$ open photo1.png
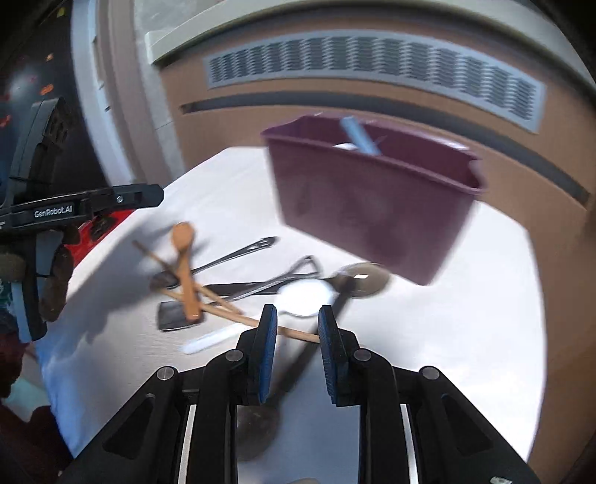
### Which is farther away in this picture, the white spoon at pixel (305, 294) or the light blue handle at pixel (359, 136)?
Given the white spoon at pixel (305, 294) and the light blue handle at pixel (359, 136), the farther one from the lens is the white spoon.

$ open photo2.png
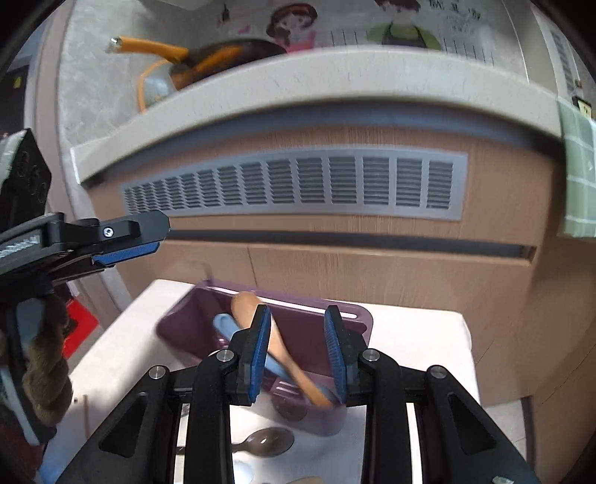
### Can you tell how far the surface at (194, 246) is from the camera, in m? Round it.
From where the picture was taken, the surface at (194, 246) is about 0.38 meters away.

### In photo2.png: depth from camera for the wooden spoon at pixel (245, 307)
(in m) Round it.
The depth at the wooden spoon at pixel (245, 307) is 0.18 meters.

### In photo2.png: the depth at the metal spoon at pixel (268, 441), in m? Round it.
The metal spoon at pixel (268, 441) has a depth from the camera of 0.16 meters.

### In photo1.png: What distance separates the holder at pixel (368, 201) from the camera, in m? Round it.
The camera is separated from the holder at pixel (368, 201) by 0.16 meters.

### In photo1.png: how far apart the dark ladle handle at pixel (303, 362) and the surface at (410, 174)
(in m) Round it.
The 3D distance between the dark ladle handle at pixel (303, 362) and the surface at (410, 174) comes to 0.14 meters.

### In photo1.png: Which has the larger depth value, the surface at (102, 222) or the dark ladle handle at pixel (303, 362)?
Out of the surface at (102, 222) and the dark ladle handle at pixel (303, 362), the one further from the camera is the surface at (102, 222).

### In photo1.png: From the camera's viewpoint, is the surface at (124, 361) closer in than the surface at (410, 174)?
no

